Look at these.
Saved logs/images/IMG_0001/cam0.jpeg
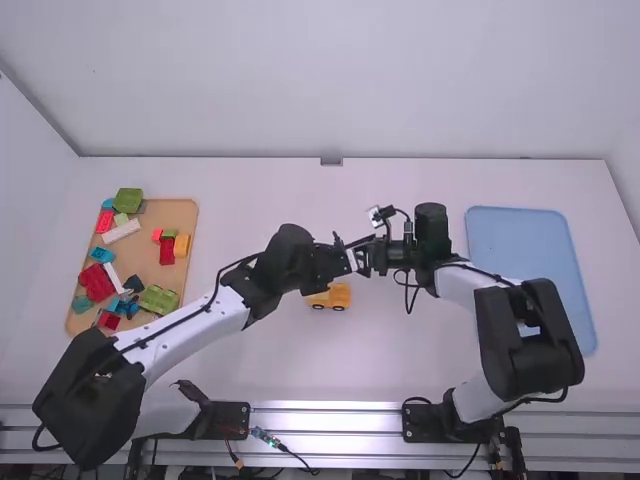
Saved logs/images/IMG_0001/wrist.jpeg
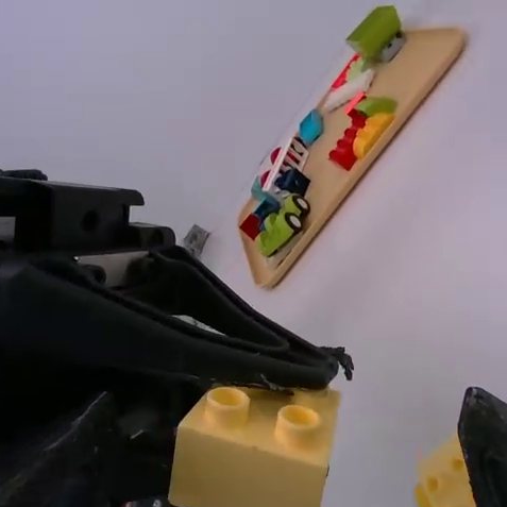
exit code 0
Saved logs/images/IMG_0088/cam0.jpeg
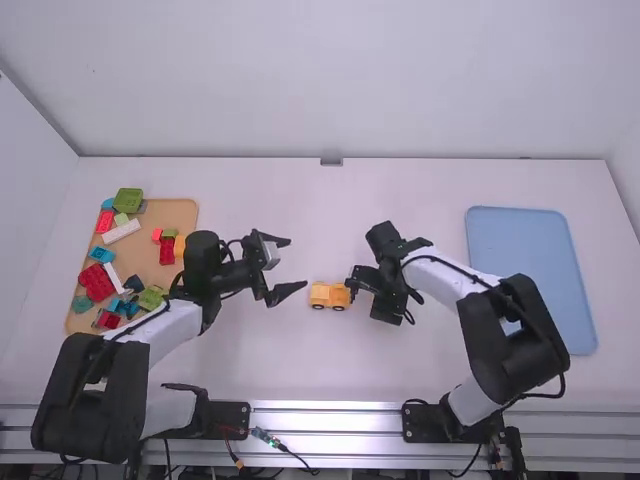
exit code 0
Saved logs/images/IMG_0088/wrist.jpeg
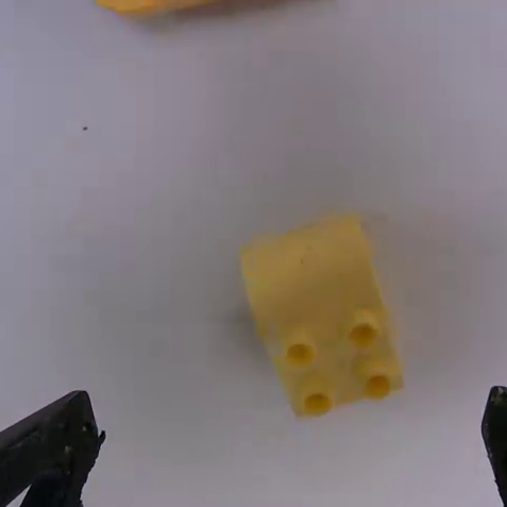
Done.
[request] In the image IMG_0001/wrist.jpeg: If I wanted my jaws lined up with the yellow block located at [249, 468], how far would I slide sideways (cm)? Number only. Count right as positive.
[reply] -0.9
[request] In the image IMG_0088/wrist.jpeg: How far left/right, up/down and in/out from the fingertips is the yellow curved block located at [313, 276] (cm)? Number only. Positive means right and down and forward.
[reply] (0.5, -2.5, 1.8)
